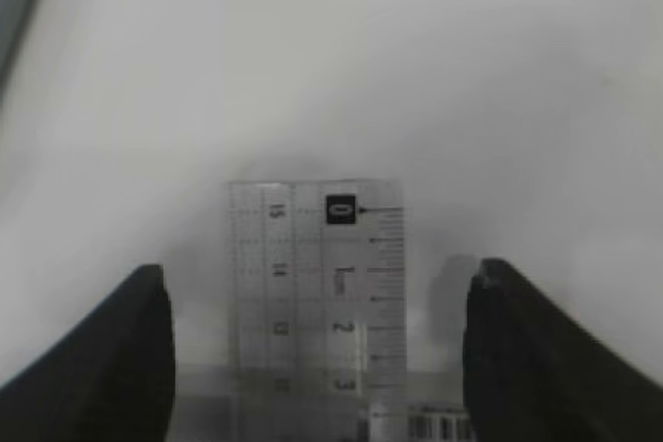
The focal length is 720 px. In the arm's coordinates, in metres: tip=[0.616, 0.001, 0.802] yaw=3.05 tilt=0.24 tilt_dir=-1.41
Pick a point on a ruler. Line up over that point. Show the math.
Ruler: at (317, 248)
Where the gripper would land: (316, 277)
Offset right in the image ≈ 0.001 m
Offset up in the image ≈ 0.005 m
Image right, in the arm's axes = (cos(yaw), sin(yaw)) = (cos(3.05), sin(3.05)) = (-0.996, 0.091)
Image up, in the arm's axes = (-sin(yaw), cos(yaw)) = (-0.091, -0.996)
Move = offset right × image right + offset up × image up = 0.001 × (-0.996, 0.091) + 0.005 × (-0.091, -0.996) = (-0.001, -0.005) m
Target = tip + move = (0.616, 0.001) + (-0.001, -0.005) = (0.615, -0.004) m
Length of the move = √((-0.001)² + (-0.005)²) = 0.005 m
Lined up before the move (within 0.02 m)? 0.005 < 0.02, so yes
